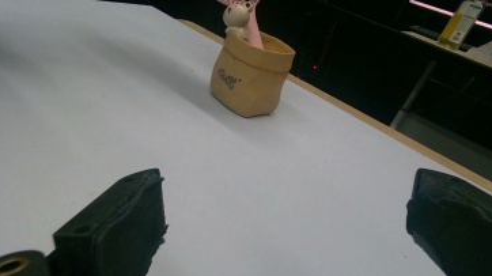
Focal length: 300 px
* **distance from camera to the cup:** 30.0 cm
* **the cup grip opening:** 7.6 cm
